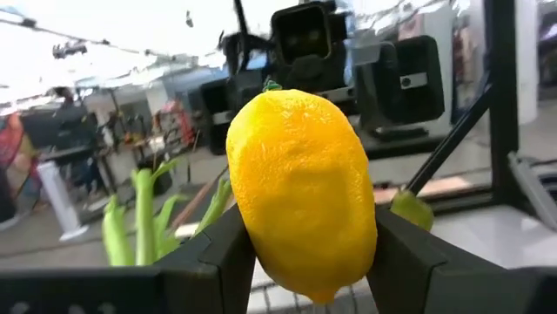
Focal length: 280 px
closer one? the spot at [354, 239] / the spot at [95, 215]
The spot at [354, 239]
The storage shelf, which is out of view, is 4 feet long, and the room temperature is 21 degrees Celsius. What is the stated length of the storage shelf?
The storage shelf is stated to be 4 feet long.
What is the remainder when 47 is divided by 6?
The remainder is 5.
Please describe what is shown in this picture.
A black gripper holds a rounded yellow item with a bit of green at its top, with green stalks and a blurred, cluttered indoor workspace behind it.
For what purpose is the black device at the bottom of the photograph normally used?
Gripping and holding objects
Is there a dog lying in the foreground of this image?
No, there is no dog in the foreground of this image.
